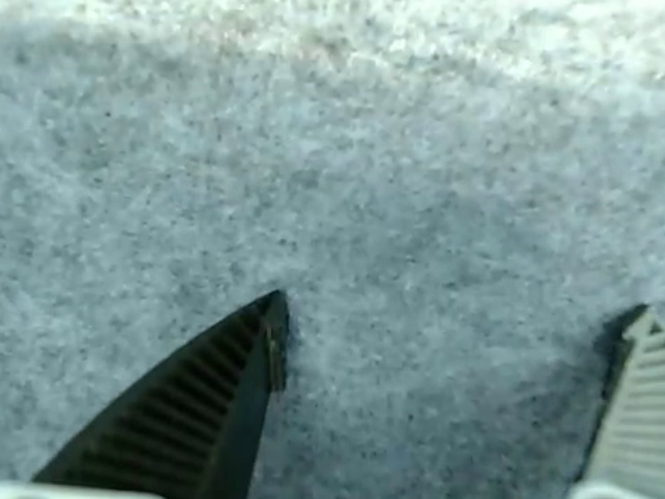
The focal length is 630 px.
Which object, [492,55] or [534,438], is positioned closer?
[492,55]

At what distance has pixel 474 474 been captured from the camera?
131 mm

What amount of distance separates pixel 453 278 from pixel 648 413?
3.6 centimetres

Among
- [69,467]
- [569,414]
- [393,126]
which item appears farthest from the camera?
[569,414]

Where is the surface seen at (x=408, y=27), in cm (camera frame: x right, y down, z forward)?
(1.2, -3.4, 9.6)

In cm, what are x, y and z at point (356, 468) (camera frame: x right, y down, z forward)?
(0.5, 4.5, 13.1)

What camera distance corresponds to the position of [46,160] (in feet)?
0.347

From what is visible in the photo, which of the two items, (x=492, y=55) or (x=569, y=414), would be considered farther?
(x=569, y=414)

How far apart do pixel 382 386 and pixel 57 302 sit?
0.063m

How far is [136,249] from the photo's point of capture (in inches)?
4.41

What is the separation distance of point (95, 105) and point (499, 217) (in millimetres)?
70

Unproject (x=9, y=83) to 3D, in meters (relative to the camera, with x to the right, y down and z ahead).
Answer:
(-0.053, -0.027, 0.101)

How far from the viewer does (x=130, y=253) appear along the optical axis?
112mm

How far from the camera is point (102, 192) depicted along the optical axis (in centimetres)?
10.8

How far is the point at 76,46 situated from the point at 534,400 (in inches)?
4.06

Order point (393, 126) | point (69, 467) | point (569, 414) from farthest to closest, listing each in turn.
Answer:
point (569, 414) → point (393, 126) → point (69, 467)

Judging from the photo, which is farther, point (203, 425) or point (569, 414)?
point (569, 414)

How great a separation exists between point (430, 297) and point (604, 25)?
0.171 feet

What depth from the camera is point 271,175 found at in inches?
4.17

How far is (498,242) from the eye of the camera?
110mm

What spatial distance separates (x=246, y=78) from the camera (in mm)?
100

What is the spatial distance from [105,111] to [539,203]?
0.074m

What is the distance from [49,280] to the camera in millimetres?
115
